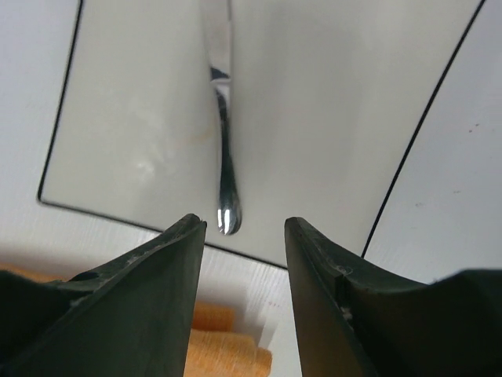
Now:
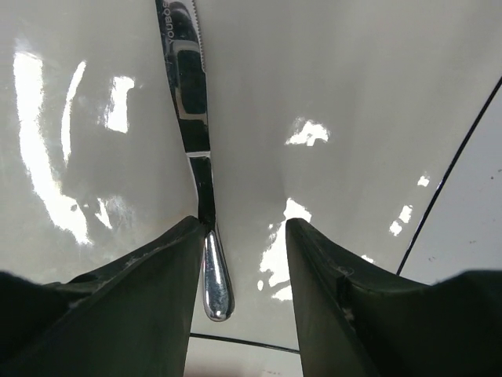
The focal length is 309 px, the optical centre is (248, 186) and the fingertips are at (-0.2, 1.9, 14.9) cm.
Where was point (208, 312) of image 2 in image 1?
[219, 226]
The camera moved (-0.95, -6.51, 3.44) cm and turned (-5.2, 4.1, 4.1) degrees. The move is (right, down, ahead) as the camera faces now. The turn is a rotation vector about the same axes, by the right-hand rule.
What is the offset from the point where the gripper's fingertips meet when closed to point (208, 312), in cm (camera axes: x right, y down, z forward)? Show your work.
Same point in image 1: (219, 226)
Lens distortion: small
Without the rotation = (219, 226) rotated by (5.2, -4.1, -4.1) degrees = (199, 201)
Parallax in y = 201 - 312 = -111 px
Pixels from centre = 201 - 186 = 15 px
Depth = (focal length * move down - pixels from centre * move ahead) / parallax = (309 * (-6.51) - 15 * 3.44) / (-111) = (-2011.59 - 51.6) / (-111) = -2063.19 / (-111) = 18.6 cm
Right of the camera = (x - centre x) * depth / focal length = (208 - 248) * 18.6 / 309 = -2.4 cm
Down from the camera = (y - centre y) * depth / focal length = (312 - 186) * 18.6 / 309 = 7.6 cm
From the fingertips = (right, down, depth) - fingertips = (-2.4, 7.6, 18.6) - (-0.2, 1.9, 14.9) = (-2.2, 5.7, 3.7) cm
Between the fingers? no
